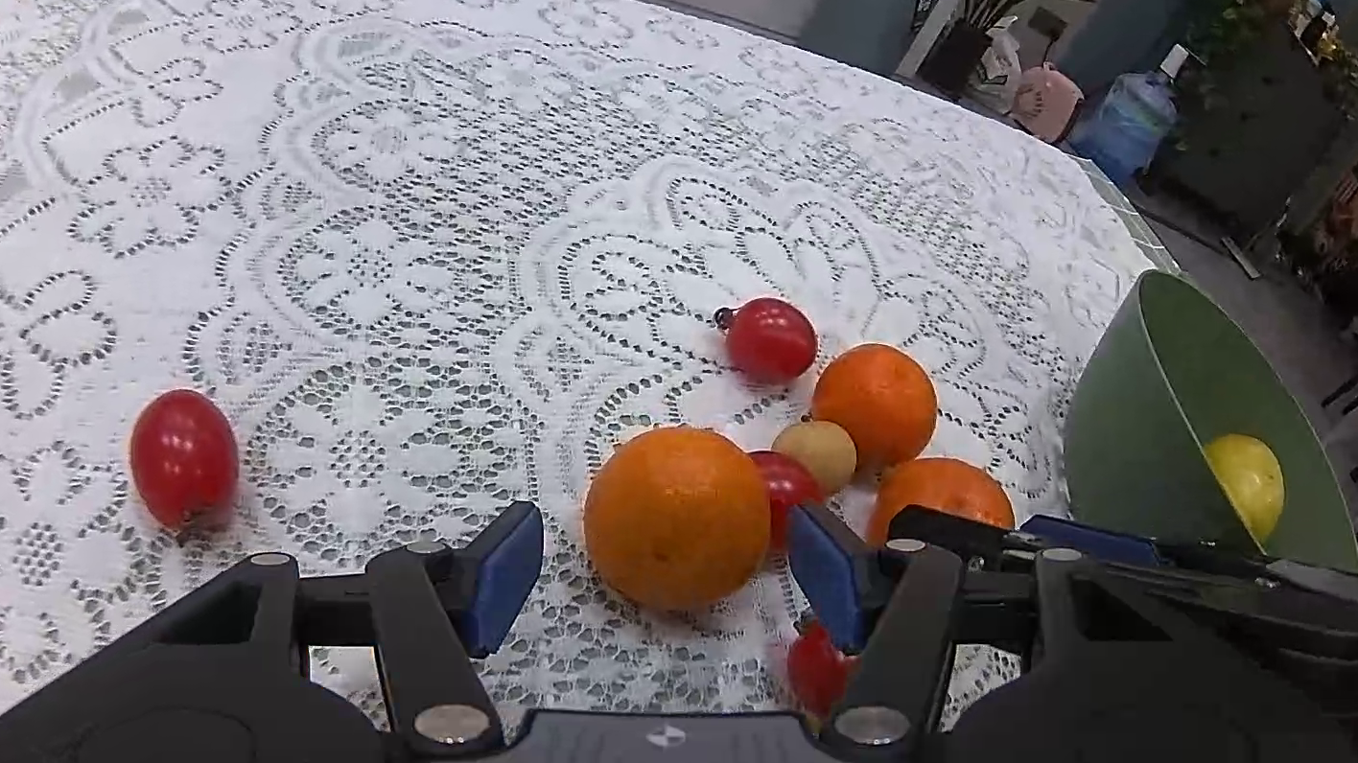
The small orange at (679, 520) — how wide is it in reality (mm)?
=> 46
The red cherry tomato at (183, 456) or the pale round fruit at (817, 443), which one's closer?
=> red cherry tomato
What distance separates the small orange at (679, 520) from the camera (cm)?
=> 16.4
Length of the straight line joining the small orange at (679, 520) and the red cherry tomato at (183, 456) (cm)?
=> 11.9
